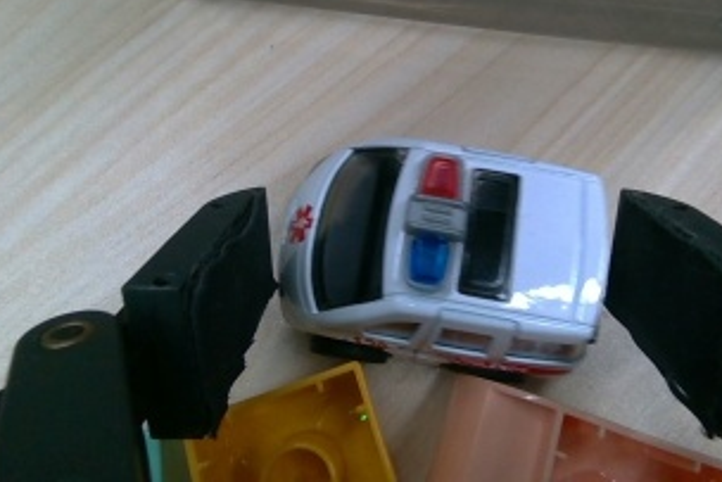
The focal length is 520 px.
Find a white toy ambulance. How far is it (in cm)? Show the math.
Location: (452, 252)
Endpoints: (285, 223), (605, 282)
Size in the image = √((605 − 285)² + (282 − 223)²) = 325 px
Physical size ≈ 5.2 cm
Depth = focal length × physical size ÷ size in the image = 520 × 5.2 ÷ 325 = 8.3 cm
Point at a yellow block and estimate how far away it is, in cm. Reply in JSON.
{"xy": [298, 440], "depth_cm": 8.7}
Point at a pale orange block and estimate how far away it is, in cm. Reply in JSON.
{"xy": [535, 440], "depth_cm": 8.9}
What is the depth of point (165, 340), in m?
0.063
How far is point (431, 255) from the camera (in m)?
0.076
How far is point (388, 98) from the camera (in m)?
0.133
